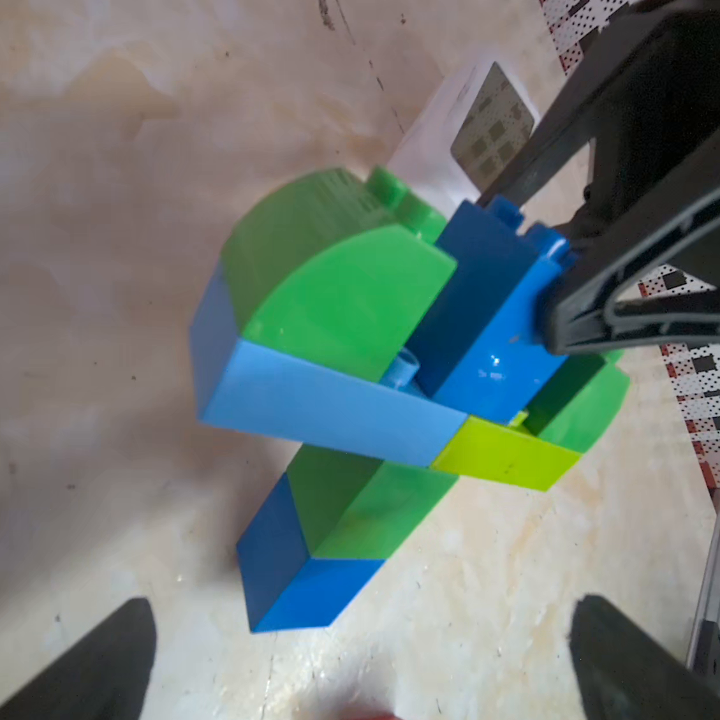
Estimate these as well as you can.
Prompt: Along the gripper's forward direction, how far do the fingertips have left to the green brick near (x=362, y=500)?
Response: 0.026m

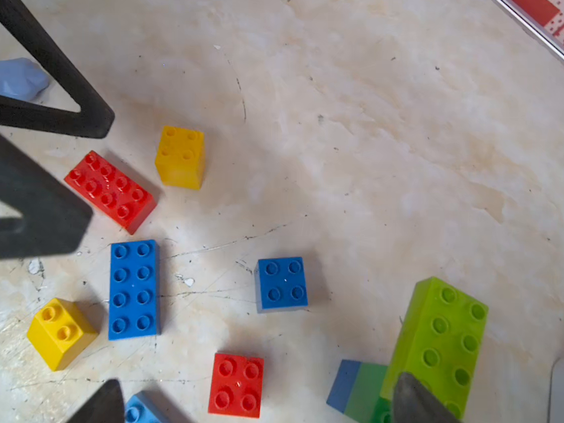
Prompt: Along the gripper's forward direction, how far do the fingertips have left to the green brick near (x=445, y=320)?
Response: 0.066m

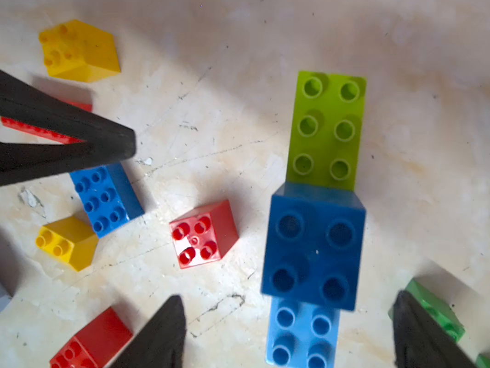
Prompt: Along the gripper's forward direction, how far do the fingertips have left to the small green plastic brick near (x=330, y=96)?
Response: 0.070m

